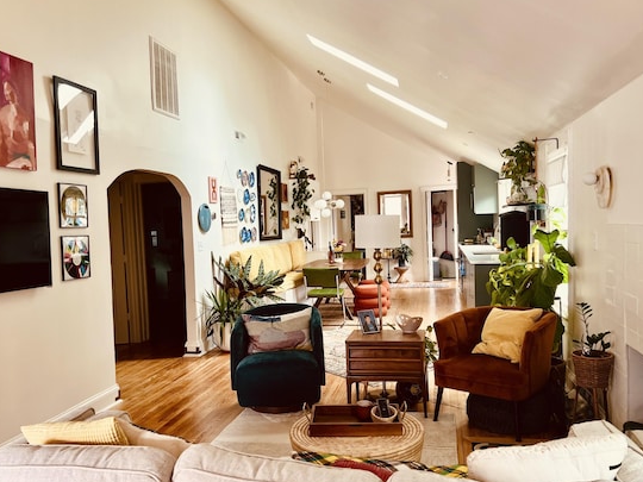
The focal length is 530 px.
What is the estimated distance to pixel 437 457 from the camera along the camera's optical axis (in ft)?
10.8

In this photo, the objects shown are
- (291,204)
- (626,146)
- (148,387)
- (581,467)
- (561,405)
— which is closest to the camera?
(581,467)

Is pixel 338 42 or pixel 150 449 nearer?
pixel 150 449

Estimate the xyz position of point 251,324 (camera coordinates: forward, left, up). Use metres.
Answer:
(4.24, 0.56, -0.67)

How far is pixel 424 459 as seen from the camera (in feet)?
10.7

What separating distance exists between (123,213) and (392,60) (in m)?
3.82

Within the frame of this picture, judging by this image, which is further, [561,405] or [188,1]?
[188,1]

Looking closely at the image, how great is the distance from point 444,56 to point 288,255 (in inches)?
219

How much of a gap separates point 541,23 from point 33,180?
3319 mm

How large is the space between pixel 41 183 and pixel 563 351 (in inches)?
179

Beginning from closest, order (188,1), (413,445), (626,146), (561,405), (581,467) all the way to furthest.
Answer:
(581,467) → (413,445) → (626,146) → (561,405) → (188,1)

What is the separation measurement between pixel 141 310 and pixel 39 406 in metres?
3.14

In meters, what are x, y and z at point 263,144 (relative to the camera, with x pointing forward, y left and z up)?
(8.66, 0.94, 1.57)

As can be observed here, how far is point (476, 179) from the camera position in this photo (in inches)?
403

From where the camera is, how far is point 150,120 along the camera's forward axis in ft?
17.3

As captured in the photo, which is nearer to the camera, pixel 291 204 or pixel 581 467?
pixel 581 467

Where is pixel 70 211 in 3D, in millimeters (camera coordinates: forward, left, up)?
(4042, 1915, 227)

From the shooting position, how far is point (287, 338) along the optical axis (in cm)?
421

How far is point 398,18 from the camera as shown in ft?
12.3

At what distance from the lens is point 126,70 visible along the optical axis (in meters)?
4.86

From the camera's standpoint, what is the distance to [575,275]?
4.34m

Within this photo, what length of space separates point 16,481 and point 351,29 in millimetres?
4217

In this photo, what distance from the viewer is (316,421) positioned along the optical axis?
2.85 m
